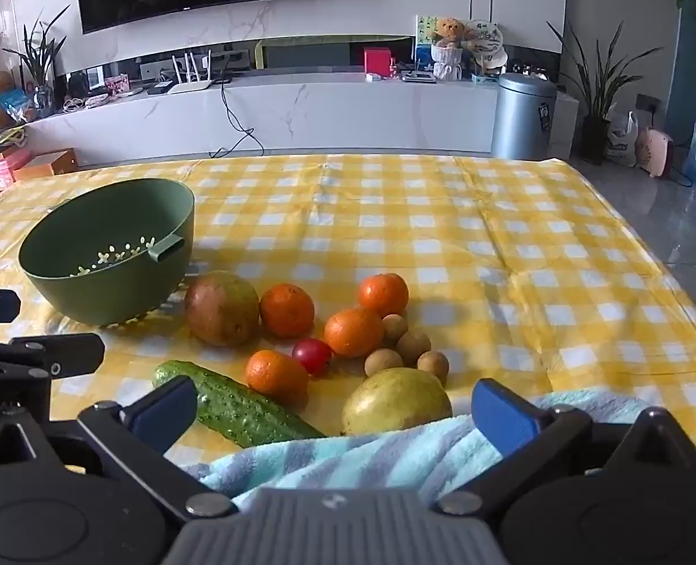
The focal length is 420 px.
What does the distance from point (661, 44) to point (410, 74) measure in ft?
4.944

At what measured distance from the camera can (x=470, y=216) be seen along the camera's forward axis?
53.1cm

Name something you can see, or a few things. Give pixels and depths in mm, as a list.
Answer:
- pale blue towel (371, 452): 188 mm

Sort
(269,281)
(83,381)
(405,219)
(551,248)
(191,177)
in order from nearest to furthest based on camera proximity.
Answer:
(83,381), (269,281), (551,248), (405,219), (191,177)

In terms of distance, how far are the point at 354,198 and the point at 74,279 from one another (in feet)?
1.230

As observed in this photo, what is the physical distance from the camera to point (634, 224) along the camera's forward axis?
4.520 feet

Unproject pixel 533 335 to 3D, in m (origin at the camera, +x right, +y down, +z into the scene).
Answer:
(0.168, 0.048, 0.361)

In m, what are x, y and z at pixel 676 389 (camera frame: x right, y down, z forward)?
(0.299, 0.097, 0.296)

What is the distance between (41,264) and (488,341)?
449 millimetres

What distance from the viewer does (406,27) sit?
1.738 metres

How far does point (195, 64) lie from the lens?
180.0 centimetres

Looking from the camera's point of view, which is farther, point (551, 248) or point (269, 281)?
point (551, 248)

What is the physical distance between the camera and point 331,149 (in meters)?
1.863

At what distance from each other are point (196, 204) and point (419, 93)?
1432 mm

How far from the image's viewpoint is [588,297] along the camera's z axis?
0.398m

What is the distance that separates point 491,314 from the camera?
378mm

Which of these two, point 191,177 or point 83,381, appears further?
point 191,177

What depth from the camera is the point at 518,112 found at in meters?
1.499
